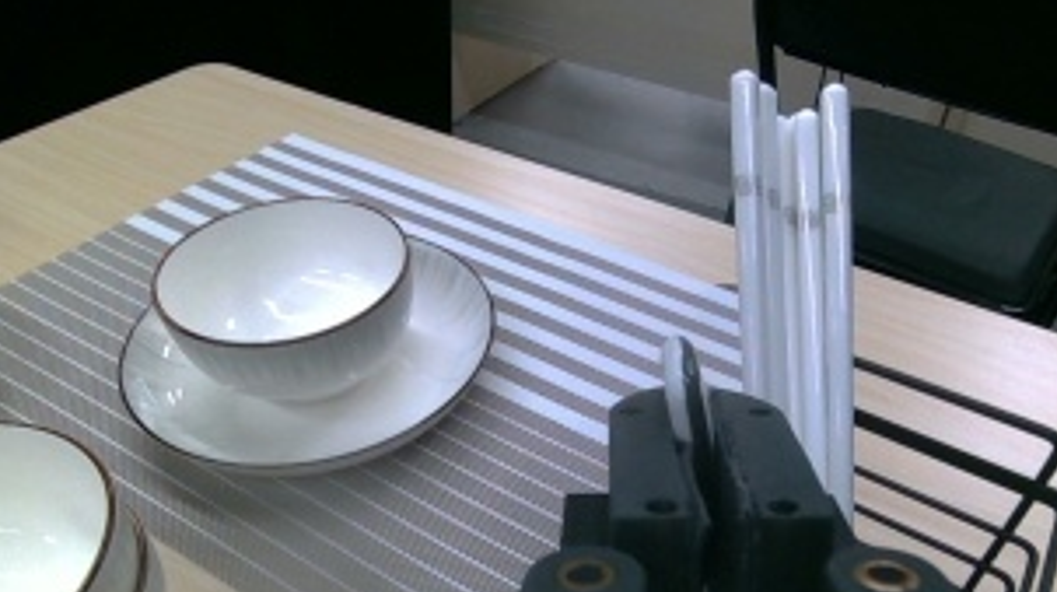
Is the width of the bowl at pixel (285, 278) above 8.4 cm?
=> Yes
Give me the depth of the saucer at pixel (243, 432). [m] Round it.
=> Looks like 0.37 m.
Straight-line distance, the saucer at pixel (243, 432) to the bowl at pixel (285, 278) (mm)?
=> Just about 82 mm.
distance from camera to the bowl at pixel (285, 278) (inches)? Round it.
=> Its depth is about 15 in.
